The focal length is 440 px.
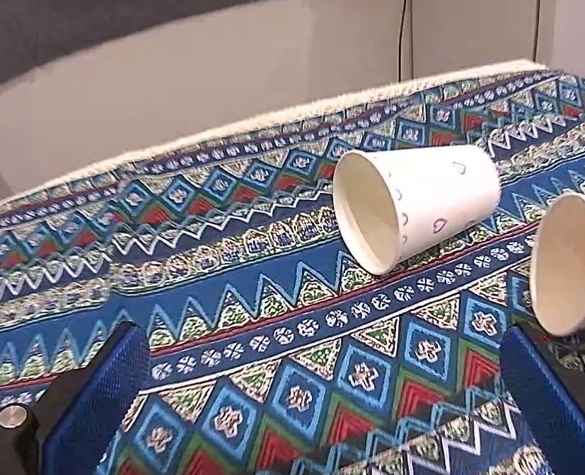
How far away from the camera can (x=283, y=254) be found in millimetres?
289

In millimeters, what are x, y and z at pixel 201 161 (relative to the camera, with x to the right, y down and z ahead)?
(-83, -68, 383)

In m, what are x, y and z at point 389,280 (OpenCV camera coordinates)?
(0.058, 0.027, 0.259)

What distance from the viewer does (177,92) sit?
102.0 cm

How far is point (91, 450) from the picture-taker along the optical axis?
0.08m

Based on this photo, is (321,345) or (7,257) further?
(7,257)

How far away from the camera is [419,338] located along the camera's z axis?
22.5 cm

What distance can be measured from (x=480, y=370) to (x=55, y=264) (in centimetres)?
30.3

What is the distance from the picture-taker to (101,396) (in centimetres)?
8.9

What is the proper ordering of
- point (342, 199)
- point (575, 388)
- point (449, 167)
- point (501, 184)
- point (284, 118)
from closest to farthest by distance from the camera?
point (575, 388) → point (449, 167) → point (342, 199) → point (501, 184) → point (284, 118)

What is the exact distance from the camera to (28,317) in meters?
0.27

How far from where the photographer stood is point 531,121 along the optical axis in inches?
14.08

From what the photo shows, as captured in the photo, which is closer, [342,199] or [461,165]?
[461,165]

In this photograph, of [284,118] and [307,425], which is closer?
[307,425]

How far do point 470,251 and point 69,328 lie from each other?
268 mm

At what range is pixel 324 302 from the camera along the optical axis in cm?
25.3

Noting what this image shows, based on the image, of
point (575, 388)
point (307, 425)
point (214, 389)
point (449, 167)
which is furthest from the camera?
point (449, 167)

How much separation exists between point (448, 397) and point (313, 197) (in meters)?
0.18

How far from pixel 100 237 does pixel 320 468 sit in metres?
0.25

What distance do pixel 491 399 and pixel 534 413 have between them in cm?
11.6

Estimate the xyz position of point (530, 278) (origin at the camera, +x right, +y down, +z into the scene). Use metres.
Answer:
(0.141, 0.027, 0.231)

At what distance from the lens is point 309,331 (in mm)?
239

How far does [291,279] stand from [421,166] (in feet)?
0.34
